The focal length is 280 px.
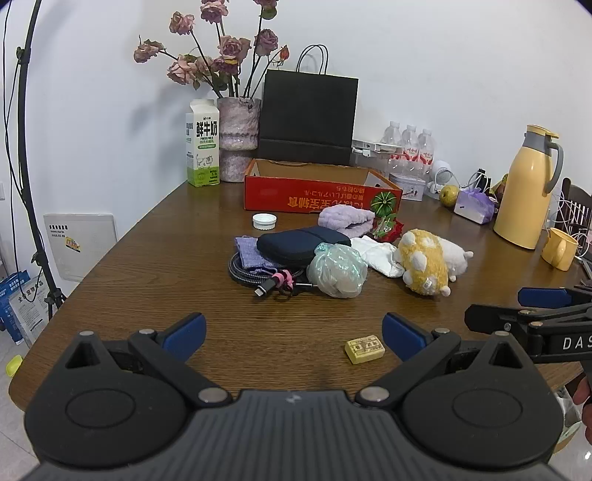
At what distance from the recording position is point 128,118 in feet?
2.364

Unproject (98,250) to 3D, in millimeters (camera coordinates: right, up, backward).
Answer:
(-791, -17, -911)

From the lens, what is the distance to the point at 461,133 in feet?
2.625

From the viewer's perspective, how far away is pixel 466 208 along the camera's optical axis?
2.182 ft

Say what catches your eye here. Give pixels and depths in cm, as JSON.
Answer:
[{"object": "red box", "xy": [318, 192], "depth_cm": 53.2}, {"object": "wooden table", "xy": [148, 259], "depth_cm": 34.6}]

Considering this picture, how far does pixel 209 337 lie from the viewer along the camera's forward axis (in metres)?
0.238

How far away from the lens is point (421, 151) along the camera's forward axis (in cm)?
79.2

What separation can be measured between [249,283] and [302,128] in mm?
520

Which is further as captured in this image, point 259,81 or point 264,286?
point 259,81

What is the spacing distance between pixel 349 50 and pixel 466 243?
0.652 meters

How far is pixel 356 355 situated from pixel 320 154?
60.6 cm

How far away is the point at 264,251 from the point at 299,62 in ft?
2.186

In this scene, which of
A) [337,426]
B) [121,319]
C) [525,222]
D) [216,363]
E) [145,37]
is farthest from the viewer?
[145,37]

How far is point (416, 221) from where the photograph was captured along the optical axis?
0.587 metres

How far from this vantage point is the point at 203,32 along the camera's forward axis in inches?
24.52

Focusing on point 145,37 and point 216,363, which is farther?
point 145,37

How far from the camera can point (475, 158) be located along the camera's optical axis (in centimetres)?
84.0

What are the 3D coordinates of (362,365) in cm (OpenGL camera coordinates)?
(6.0, -10.5, -22.3)
